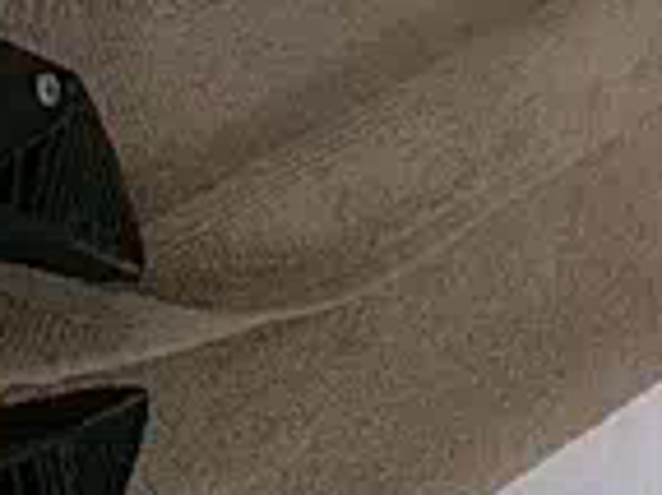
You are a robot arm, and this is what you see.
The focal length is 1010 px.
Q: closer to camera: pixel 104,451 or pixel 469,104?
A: pixel 104,451
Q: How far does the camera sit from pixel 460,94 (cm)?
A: roughly 25.2 cm
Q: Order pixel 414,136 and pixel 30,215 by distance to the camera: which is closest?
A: pixel 30,215
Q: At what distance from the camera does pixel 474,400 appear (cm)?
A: roughly 26.8 cm
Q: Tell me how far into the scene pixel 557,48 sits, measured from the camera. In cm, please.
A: roughly 26.1 cm
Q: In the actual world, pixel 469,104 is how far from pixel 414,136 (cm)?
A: roughly 1.8 cm
